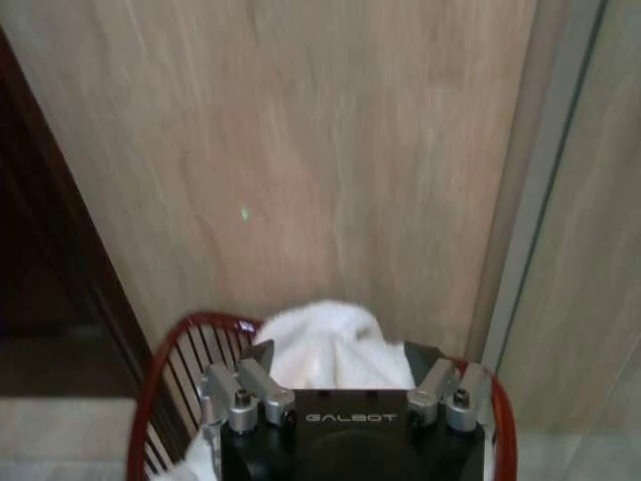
Q1. How far is the hamper near (210, 320) from me, looking through this camera?
A1. approx. 0.44 m

Q2. Estimate the camera's range to the surface at (372, 306).
A2. approx. 0.44 m

Q3. I want to know how far the surface at (430, 408) is from the camera.
A3. approx. 0.12 m

